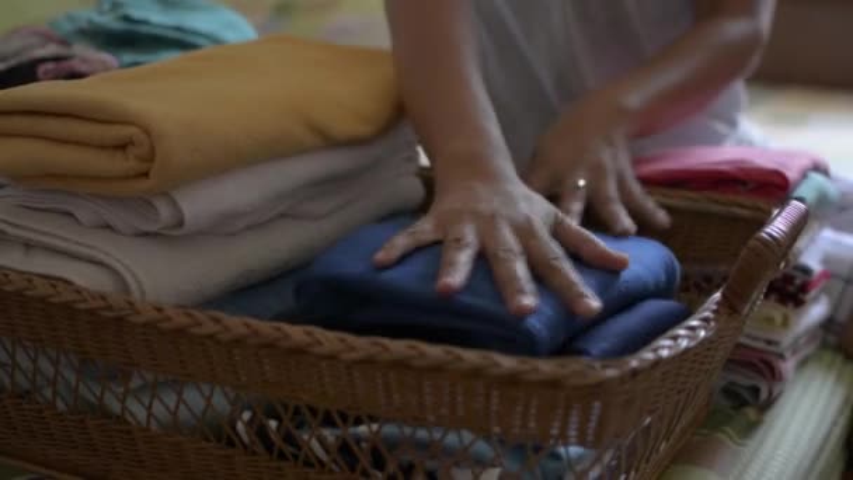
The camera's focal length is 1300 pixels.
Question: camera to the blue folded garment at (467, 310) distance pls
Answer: Around 99.7cm.

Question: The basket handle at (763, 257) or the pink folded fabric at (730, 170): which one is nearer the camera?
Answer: The basket handle is closer to the camera.

